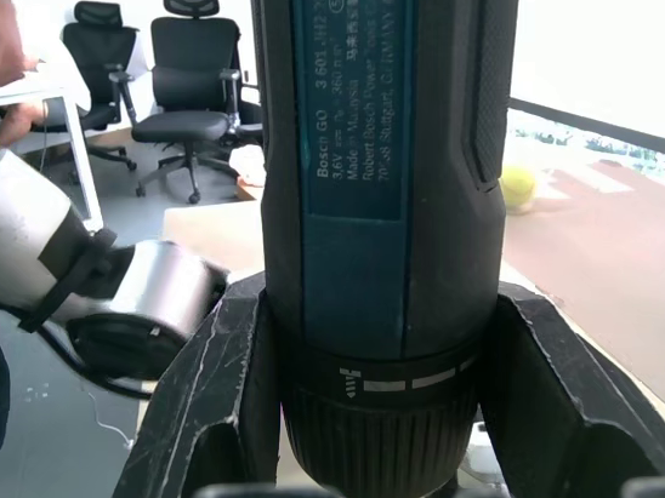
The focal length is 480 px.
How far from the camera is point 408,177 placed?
2.39 inches

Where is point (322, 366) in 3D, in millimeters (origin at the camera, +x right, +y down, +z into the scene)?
(-2, 18, 75)

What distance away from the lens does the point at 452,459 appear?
0.088m

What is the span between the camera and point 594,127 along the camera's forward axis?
906 mm

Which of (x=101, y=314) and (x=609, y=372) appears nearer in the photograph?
(x=609, y=372)

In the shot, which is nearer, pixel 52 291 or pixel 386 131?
pixel 386 131

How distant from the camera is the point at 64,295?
233 millimetres

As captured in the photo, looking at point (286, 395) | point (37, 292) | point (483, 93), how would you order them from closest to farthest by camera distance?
1. point (483, 93)
2. point (286, 395)
3. point (37, 292)

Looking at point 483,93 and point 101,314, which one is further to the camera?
point 101,314

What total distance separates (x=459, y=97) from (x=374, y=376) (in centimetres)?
4.2

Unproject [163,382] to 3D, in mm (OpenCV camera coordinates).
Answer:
(-22, 18, 64)

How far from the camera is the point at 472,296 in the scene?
2.77 inches

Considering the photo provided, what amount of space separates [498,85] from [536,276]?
49.1cm

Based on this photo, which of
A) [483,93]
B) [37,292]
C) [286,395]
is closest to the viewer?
[483,93]

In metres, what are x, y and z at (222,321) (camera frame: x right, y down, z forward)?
(-0.017, 0.011, 0.074)

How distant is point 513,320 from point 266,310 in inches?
1.57

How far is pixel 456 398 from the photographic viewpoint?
0.079 metres

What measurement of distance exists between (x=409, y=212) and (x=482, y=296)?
0.066 ft

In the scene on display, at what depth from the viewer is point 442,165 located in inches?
2.38

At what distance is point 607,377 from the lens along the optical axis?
0.061 metres

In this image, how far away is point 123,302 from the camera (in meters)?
0.235
